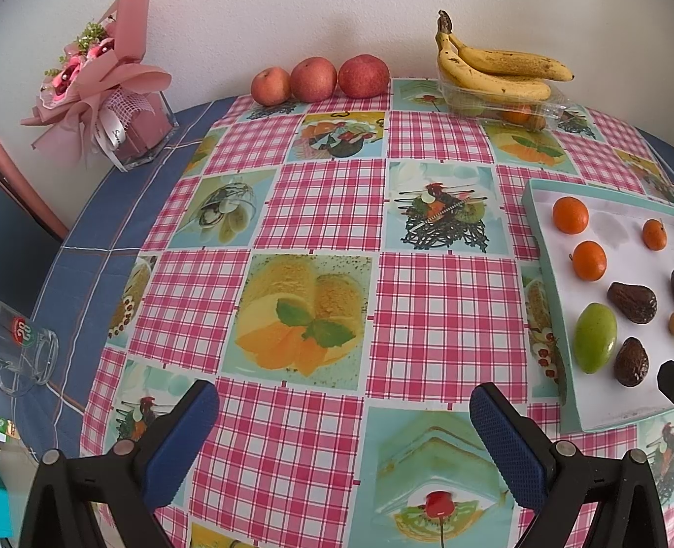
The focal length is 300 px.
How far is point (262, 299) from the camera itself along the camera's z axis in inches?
10.25

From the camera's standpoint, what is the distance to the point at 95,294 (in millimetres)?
311

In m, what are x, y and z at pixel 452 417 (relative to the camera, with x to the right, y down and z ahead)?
(0.081, 0.100, 0.184)

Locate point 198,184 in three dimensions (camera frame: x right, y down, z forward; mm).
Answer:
(-189, -125, 371)

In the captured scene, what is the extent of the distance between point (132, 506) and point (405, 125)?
1.372 ft

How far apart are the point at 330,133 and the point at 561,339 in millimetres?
345

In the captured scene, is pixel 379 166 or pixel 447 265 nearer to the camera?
pixel 447 265

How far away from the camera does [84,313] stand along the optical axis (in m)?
0.299

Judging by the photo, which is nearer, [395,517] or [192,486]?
[395,517]

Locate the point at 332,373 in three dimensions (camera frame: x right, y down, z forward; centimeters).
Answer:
(-0.4, 7.4, 21.6)

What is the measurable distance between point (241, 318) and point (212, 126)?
37.8 centimetres

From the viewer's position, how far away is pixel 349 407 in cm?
20.1

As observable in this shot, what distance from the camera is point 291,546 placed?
0.146 metres

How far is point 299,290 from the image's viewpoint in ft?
0.848

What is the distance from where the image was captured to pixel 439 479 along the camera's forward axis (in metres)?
0.161

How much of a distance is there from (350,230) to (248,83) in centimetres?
44.9

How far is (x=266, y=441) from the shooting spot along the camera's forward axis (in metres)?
0.195

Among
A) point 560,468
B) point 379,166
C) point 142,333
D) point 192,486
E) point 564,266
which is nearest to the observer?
point 560,468

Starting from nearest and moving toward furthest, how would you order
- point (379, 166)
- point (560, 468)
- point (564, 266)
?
1. point (560, 468)
2. point (564, 266)
3. point (379, 166)

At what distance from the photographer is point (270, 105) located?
45.1 centimetres

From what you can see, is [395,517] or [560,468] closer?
[560,468]

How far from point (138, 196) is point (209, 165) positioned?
0.461 ft

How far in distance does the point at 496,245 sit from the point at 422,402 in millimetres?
155
